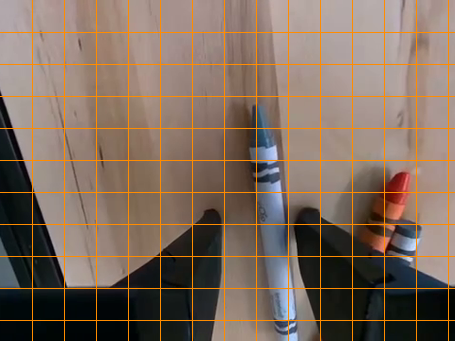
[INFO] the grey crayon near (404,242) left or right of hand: Right
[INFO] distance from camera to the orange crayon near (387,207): 3 inches
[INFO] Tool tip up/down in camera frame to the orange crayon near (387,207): Up
